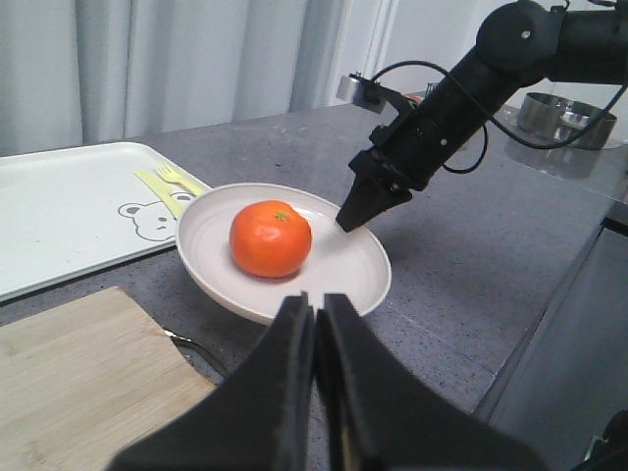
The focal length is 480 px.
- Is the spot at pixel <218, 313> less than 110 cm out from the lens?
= Yes
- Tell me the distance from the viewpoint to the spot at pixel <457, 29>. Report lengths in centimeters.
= 150.2
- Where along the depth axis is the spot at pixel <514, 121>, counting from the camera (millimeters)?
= 1391
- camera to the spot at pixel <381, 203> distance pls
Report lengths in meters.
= 0.469
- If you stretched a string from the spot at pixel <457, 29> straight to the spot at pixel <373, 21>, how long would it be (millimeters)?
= 476
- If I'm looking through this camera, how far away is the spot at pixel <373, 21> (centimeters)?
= 115.3
